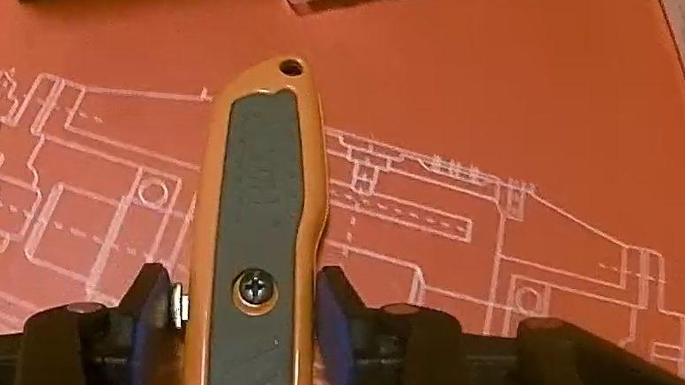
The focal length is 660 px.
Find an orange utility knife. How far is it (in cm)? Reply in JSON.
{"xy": [259, 215], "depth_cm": 15.5}
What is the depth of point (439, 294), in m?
0.17
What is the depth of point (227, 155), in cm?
16.4
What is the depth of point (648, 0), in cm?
24.2
